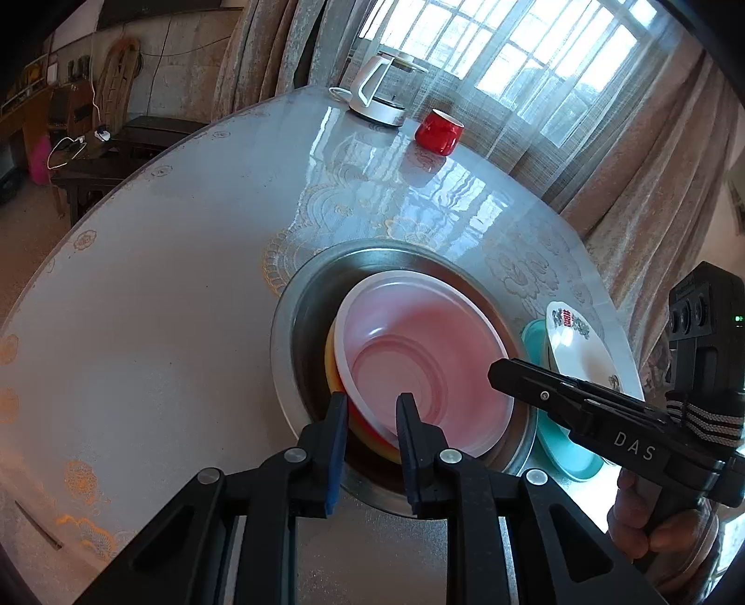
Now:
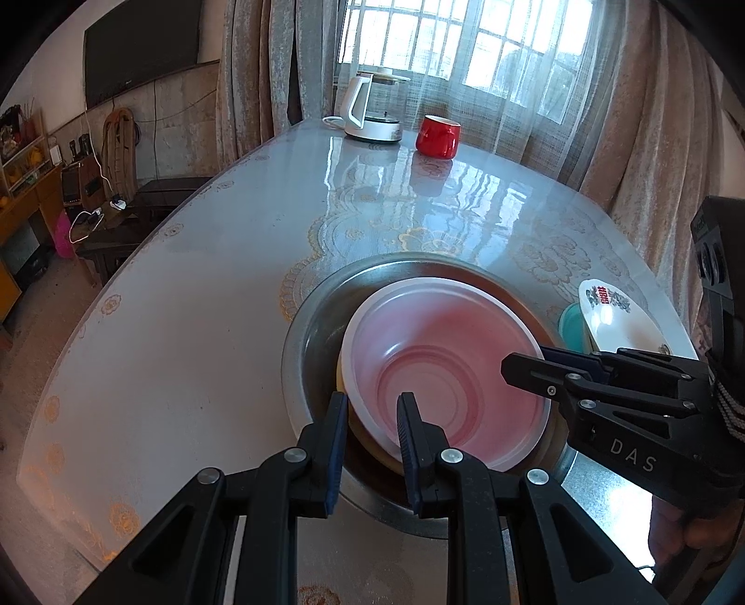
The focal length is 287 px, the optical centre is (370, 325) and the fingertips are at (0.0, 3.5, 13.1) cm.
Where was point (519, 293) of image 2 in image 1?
[496, 303]
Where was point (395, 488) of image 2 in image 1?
[369, 467]
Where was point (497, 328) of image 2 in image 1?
[472, 332]
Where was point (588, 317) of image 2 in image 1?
[550, 336]
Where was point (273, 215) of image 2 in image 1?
[265, 175]
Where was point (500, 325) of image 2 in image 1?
[475, 330]
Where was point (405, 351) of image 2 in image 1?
[381, 338]
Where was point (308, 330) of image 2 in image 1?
[298, 303]
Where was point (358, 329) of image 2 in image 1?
[349, 312]
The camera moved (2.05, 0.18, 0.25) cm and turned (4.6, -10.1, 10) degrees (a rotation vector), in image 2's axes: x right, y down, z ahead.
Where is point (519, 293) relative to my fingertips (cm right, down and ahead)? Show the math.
In image 1: (496, 303)
Lens distortion: too large to triangulate
Depth ≈ 18.9 cm
Right of the camera ≈ 10.9 cm
Down from the camera ≈ -2.3 cm
Offset = (right, down, depth) - fingertips = (10.9, -2.3, 18.9) - (0.0, 3.5, 13.1) = (10.9, -5.8, 5.8) cm
Would closing now pinch that exact spot? no
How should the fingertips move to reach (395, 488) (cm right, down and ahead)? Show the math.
In image 1: (369, 467)
Lens distortion: significant, but it mostly cancels in the depth
Without the rotation = (369, 467) rotated by (-4.6, 10.1, -10) degrees = (450, 494)
Disparity in x = 450 - 395 = 55 px
Pixels from centre = 450 - 370 = 80 px
Depth = (focal length · move right - pixels from centre · move ahead) / disparity = (287 · 2.05 - 80 · 0.25) / 55 = (588.35 - 20) / 55 = 568.35 / 55 = 10.3 cm
Right of the camera ≈ 1.0 cm
Down from the camera ≈ 6.7 cm
Offset = (right, down, depth) - fingertips = (1.0, 6.7, 10.3) - (0.0, 3.5, 13.1) = (1.0, 3.2, -2.8) cm
Would closing now pinch that exact spot? no
